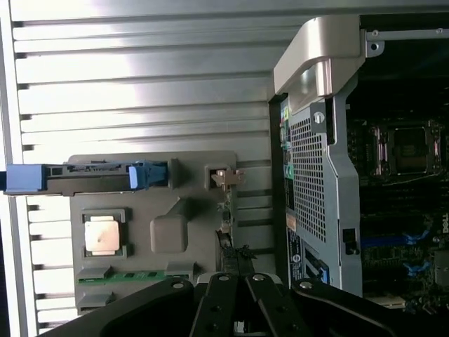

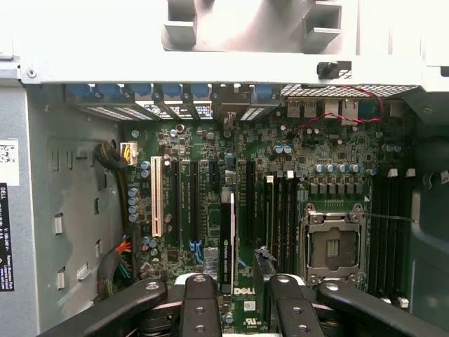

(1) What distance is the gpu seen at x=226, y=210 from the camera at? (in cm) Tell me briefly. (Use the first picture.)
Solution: Approximately 30.1 cm.
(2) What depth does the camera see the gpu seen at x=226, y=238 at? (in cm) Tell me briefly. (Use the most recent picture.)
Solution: 23.6 cm or so.
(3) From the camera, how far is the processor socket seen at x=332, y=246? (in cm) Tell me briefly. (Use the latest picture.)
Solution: 31.3 cm from the camera.
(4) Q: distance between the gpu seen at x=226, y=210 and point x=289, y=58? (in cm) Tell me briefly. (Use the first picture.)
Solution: Best guess: 16.4 cm.
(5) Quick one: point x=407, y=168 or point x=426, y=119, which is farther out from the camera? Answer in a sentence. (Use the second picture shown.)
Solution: That would be point x=407, y=168.
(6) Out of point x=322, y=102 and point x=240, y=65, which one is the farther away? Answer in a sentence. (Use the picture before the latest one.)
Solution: The more distant is point x=240, y=65.
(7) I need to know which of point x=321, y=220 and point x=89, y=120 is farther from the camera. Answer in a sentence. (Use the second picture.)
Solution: It would be point x=321, y=220.
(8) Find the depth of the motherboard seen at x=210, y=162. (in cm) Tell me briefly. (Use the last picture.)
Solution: Around 30.2 cm.
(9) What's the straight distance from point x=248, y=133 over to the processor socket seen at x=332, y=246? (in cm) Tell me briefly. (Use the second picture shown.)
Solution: Approximately 15.9 cm.
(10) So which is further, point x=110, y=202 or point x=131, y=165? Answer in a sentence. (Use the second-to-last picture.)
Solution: Point x=110, y=202 sits farther back.
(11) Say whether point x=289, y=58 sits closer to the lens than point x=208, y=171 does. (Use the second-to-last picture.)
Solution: Yes.
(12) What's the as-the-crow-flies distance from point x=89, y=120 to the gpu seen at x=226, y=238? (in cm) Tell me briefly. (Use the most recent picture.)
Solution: Estimated: 15.2 cm.
